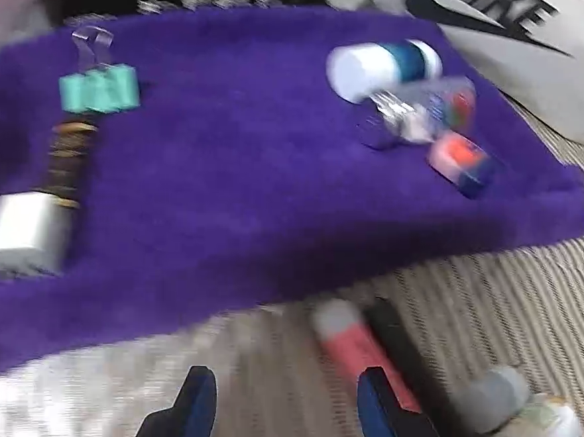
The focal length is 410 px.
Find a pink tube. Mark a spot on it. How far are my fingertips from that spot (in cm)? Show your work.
Where the fingertips would meet: at (285, 379), depth ≈ 13.1 cm
Pink tube: at (353, 344), depth ≈ 15.2 cm
Ahead = object depth − fingertip depth = 15.2 − 13.1 = 2.1 cm
Right of the fingertips ≈ 2.6 cm
Down from the fingertips ≈ -0.8 cm
Straight-line distance = √(ahead² + right² + down²) = √(2.1² + 2.6² + (-0.8)²) = 3.4 cm
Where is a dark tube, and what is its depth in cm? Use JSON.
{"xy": [69, 159], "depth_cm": 17.9}
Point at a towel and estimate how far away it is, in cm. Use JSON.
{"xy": [225, 185], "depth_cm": 19.4}
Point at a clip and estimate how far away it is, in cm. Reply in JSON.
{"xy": [101, 92], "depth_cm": 20.4}
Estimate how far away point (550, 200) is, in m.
0.177
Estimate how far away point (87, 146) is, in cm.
19.0
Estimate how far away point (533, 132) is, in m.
0.213
